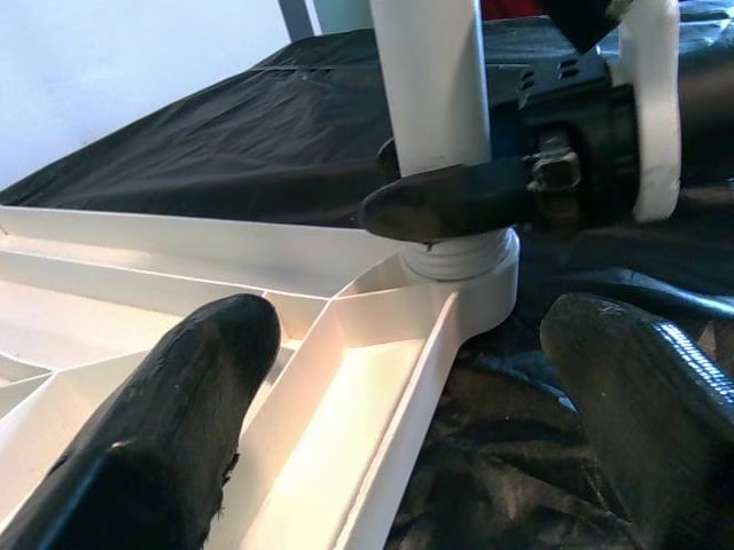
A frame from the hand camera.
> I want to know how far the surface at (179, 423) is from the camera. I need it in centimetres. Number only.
6.2
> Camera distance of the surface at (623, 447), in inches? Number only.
3.0
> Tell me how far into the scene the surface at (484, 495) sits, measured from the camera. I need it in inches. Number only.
5.8
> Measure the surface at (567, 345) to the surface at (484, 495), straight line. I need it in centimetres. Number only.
7.7
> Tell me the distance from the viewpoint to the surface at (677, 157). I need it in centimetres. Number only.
13.9
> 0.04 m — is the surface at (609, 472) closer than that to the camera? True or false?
False
